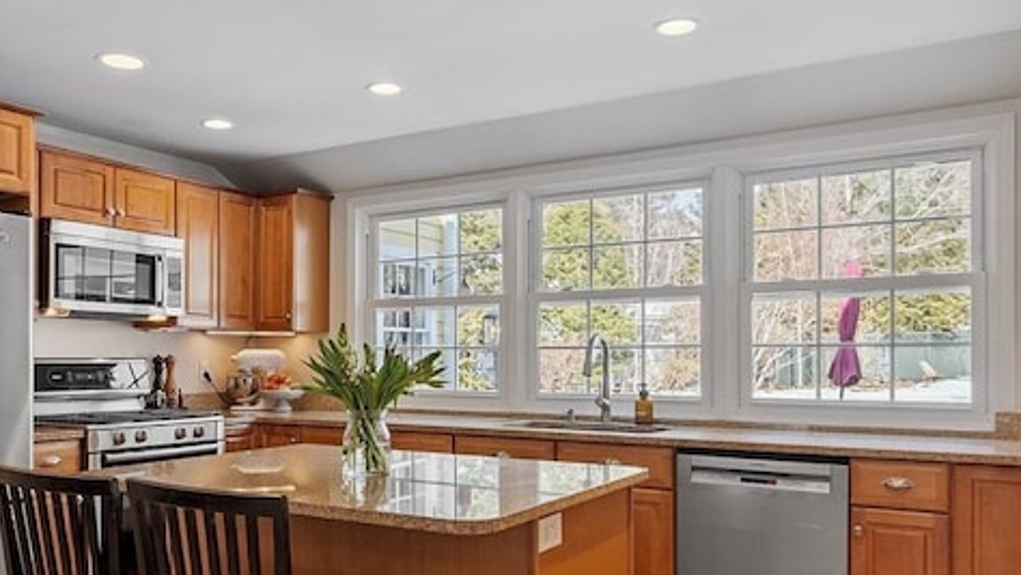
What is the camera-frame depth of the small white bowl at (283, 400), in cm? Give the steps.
Opposite edges: (261, 392), (305, 392)
True size across the line of sight ≈ 25.9 cm
Size in pixels = 305 - 261 = 44 px
Focal length ≈ 880 px
Distance = focal length * true size / size in pixels = 880 * 25.9 / 44 = 518.0 cm
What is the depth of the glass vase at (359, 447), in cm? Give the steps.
Opposite edges: (352, 410), (352, 476)
True size across the line of sight ≈ 18.4 cm
Size in pixels = 476 - 410 = 66 px
Distance = focal length * true size / size in pixels = 880 * 18.4 / 66 = 245.3 cm
